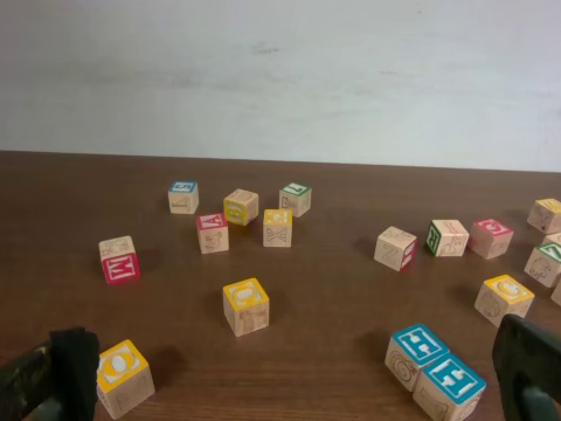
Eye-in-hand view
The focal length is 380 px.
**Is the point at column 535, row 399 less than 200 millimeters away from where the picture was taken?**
Yes.

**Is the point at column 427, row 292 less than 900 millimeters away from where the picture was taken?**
Yes.

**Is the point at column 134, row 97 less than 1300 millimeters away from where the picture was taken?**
Yes.

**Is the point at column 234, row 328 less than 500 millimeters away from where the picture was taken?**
Yes.

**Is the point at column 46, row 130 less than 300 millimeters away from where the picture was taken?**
No.

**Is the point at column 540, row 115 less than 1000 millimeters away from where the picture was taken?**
Yes.

